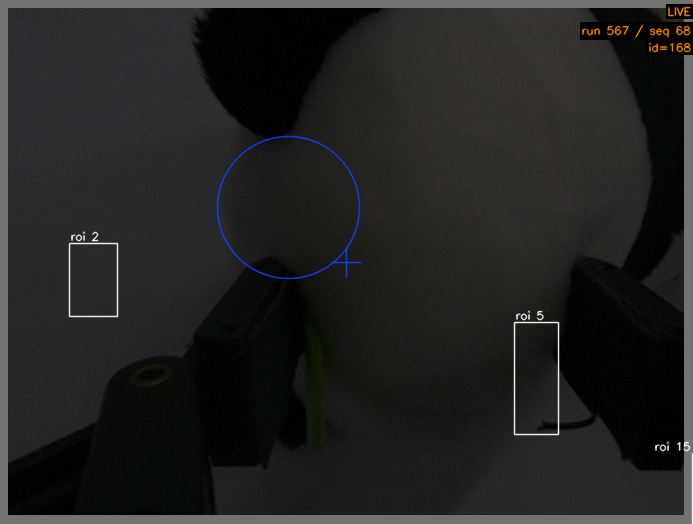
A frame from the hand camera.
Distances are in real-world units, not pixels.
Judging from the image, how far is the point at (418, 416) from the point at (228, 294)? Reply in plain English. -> It comes to 5.0 cm.
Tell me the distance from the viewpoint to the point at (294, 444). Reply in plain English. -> That's 16.0 cm.
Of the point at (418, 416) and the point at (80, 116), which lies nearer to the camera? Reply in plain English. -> The point at (418, 416).
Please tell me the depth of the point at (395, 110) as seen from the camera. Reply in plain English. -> That's 7.7 cm.
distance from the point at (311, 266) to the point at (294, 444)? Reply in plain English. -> Just about 9.2 cm.
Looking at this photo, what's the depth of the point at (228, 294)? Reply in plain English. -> Looks like 8.6 cm.
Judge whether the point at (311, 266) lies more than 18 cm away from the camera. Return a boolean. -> False
